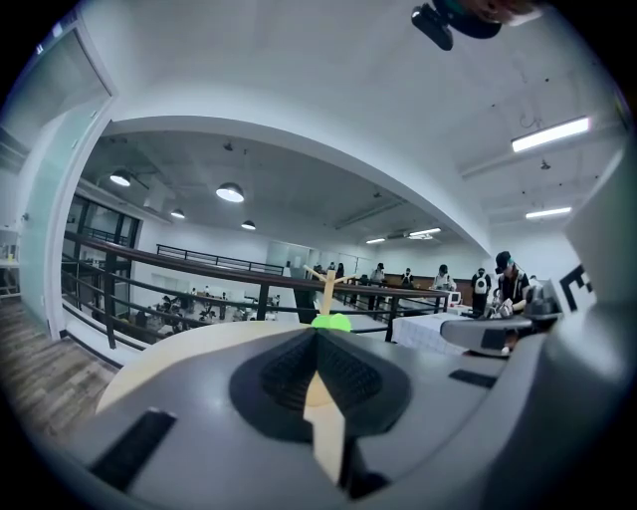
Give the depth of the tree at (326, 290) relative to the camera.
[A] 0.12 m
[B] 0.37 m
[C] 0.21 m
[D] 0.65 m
[B]

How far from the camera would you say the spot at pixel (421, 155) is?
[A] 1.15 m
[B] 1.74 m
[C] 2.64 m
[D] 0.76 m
[B]

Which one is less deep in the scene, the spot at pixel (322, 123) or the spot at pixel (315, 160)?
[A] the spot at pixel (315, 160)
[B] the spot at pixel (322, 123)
[B]

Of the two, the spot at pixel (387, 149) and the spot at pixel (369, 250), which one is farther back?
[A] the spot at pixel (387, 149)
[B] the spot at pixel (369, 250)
[B]

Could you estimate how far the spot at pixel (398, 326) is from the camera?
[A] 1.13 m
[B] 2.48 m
[A]

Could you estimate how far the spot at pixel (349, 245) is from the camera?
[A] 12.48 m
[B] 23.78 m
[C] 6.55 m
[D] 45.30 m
[C]

